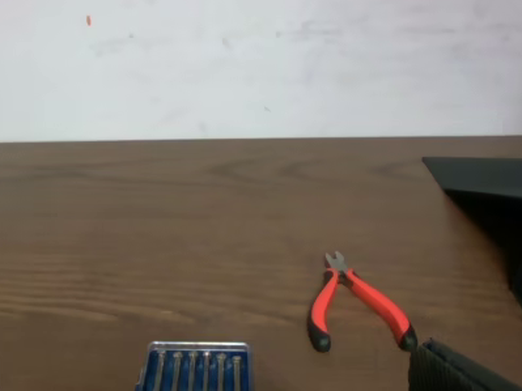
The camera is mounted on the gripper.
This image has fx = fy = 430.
Input: Report the distance the handle at (x=315, y=322) lies ahead of the fingertips along the gripper's heading. (Unit: millimeters)
Output: roughly 166 mm
Input: gripper has to go left to reach the handle at (x=315, y=322)? True or false?
Output: false
